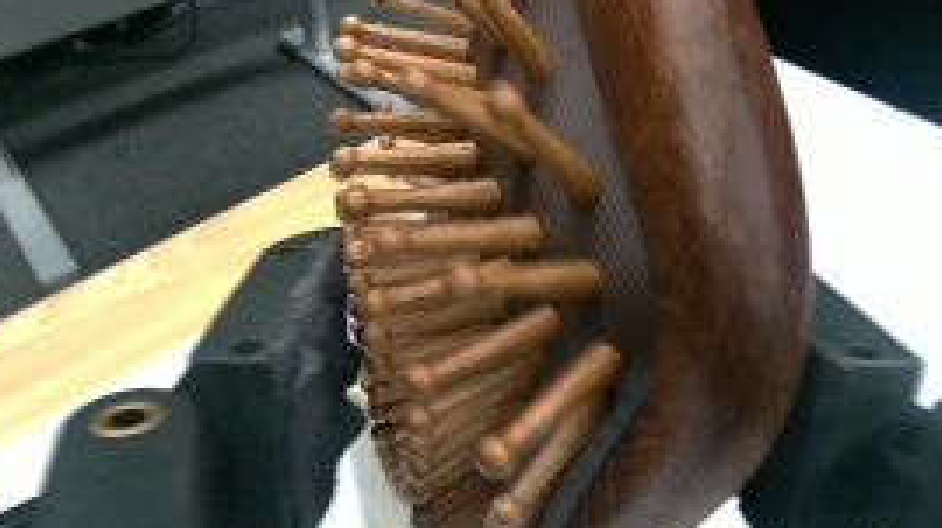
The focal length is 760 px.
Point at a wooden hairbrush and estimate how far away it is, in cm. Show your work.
Location: (572, 208)
Edge pixels: (348, 281), (802, 213)
Size in pixels = √((802 - 348)² + (281 - 213)²) = 459 px
Physical size ≈ 5.1 cm
Distance = focal length · physical size / size in pixels = 760 · 5.1 / 459 = 8.4 cm
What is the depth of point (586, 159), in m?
0.083
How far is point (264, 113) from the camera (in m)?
1.710
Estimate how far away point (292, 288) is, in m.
0.094
